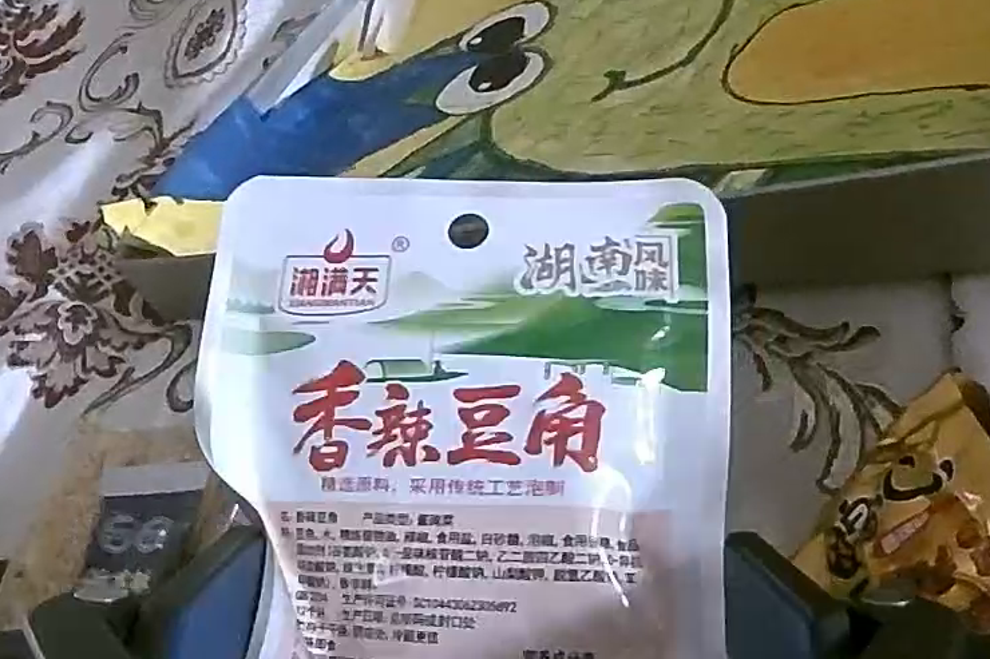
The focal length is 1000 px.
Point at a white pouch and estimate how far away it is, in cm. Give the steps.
Location: (466, 393)
Endpoints: (259, 514), (722, 516)
Apparent span = √((722 - 259)² + (516 - 514)²) = 463 px
True span ≈ 7.0 cm
Distance from the camera = focal length · true span / apparent span = 1000 · 7.0 / 463 = 15.1 cm
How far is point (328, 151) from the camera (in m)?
0.458
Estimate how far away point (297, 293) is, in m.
0.169
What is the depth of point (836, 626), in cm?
9.7
